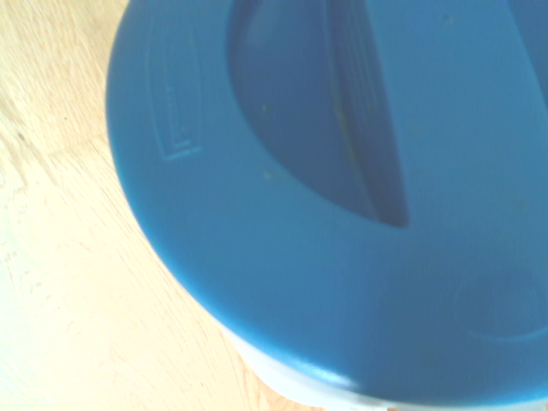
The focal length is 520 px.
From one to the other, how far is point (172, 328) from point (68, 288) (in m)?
0.105

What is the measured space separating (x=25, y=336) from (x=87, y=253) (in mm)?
97

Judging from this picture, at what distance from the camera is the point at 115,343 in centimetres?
45.7

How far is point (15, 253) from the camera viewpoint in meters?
0.367

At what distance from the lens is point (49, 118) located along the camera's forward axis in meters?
0.315

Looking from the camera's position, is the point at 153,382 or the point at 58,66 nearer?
the point at 58,66

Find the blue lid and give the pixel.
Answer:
(342, 187)

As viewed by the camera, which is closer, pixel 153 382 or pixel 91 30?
pixel 91 30

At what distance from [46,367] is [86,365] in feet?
0.107

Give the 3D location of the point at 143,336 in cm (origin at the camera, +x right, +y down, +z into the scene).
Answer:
(-11.5, 11.5, 46.2)

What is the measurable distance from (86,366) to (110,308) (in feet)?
0.244

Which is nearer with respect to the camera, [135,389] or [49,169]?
[49,169]

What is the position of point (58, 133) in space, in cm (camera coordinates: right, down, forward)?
(-13.3, -4.6, 32.3)

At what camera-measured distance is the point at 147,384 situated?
507 millimetres

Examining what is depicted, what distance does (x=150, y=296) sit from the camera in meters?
0.436

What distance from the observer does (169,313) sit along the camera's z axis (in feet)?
1.494

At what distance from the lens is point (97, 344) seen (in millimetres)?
451

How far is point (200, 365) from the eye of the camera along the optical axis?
1.688 feet
